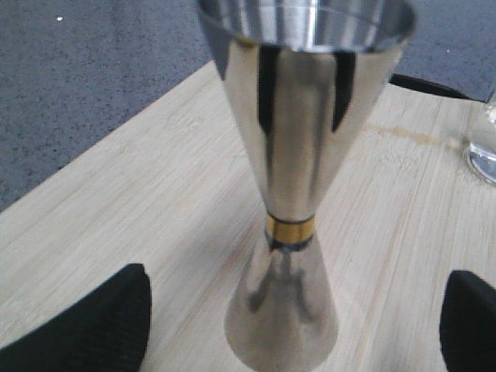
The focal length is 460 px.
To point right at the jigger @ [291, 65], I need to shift 0.1 centimeters left and 6.0 centimeters up.
